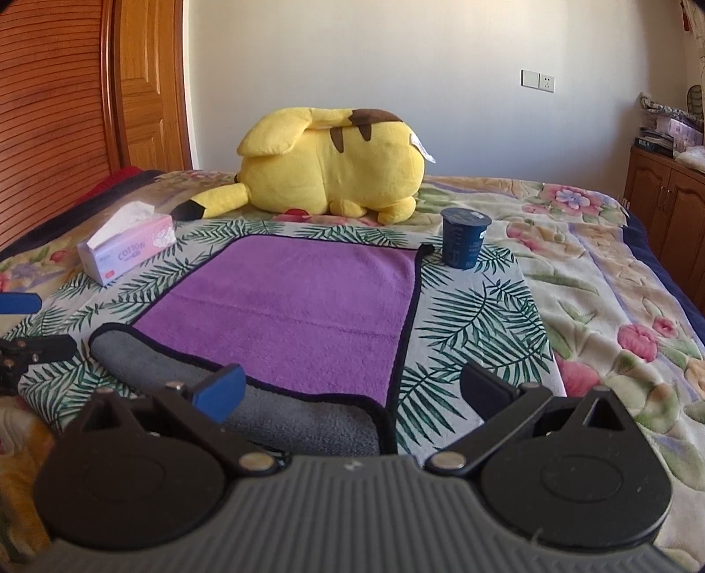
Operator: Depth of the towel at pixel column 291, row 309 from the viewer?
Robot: Maybe 32.8 cm.
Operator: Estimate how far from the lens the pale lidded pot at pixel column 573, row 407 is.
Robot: I don't see any pale lidded pot in this image.
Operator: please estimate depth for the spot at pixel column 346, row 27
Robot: Estimated at 120.2 cm.
